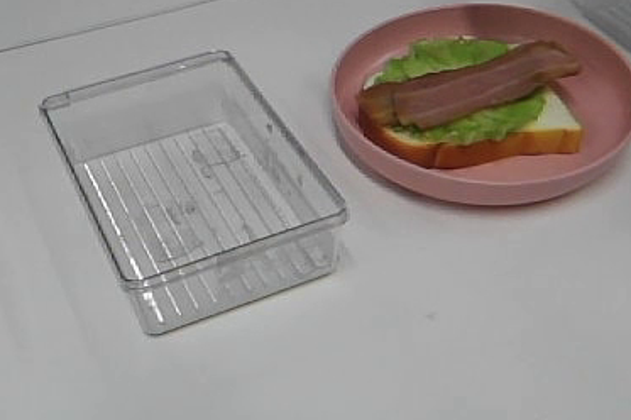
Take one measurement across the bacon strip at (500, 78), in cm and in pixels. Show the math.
Actual span ≈ 14.9 cm
Endpoints: (368, 116), (575, 58)
Span in pixels = √((575 − 368)² + (116 − 58)²) = 215 px
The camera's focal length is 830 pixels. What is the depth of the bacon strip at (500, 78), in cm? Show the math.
Depth = focal length × actual span ÷ span in pixels = 830 × 14.9 ÷ 215 = 57.5 cm
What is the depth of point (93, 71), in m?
0.652
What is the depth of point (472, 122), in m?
0.549
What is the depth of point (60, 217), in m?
0.542
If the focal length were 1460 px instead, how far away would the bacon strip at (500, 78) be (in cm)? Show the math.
Depth = focal length × actual span ÷ span in pixels = 1460 × 14.9 ÷ 215 = 101.2 cm
